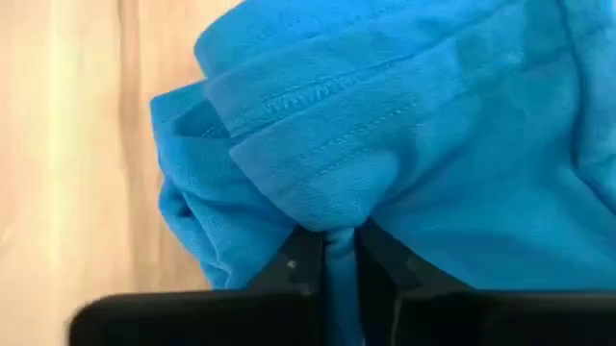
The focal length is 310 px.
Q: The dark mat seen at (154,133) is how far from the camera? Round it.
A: not in frame
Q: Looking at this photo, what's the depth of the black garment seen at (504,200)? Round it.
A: not in this picture
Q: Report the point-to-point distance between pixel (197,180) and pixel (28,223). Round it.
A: 3 inches
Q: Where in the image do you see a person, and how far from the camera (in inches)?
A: can't see any person
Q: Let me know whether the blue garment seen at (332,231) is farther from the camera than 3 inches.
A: yes
